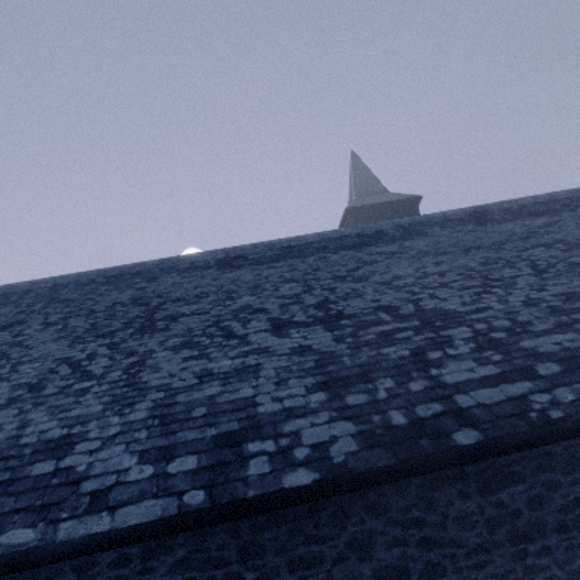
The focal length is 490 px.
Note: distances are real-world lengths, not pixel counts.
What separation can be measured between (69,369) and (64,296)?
4154 millimetres

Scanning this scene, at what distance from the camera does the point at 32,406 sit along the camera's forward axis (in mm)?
7180

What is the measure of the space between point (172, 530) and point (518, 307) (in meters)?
6.75

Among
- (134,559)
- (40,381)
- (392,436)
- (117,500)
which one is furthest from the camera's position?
(40,381)

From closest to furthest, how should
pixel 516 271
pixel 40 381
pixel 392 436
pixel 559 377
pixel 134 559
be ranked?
pixel 134 559 < pixel 392 436 < pixel 559 377 < pixel 40 381 < pixel 516 271

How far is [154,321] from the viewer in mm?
9674

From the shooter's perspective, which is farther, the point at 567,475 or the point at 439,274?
the point at 439,274

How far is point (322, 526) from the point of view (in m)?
5.09

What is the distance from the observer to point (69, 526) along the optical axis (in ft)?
16.2

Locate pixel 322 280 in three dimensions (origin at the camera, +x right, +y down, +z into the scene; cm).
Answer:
(72, -15, 1089)

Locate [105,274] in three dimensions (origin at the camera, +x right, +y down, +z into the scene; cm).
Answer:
(-477, -33, 1274)

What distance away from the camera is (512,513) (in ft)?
17.3

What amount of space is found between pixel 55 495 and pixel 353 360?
4358 mm

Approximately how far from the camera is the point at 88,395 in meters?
7.27

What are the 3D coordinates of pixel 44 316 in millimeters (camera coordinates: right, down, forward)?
(-5314, 641, 10576)

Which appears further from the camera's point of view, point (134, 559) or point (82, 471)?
point (82, 471)

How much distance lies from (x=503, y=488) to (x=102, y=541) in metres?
4.47

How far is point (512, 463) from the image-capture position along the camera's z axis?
18.0 ft

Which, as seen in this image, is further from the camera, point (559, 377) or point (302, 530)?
point (559, 377)

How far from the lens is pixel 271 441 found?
5.85m

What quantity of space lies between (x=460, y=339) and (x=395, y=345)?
3.38 feet

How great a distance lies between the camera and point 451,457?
5.28 metres

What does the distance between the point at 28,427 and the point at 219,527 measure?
3.42 meters
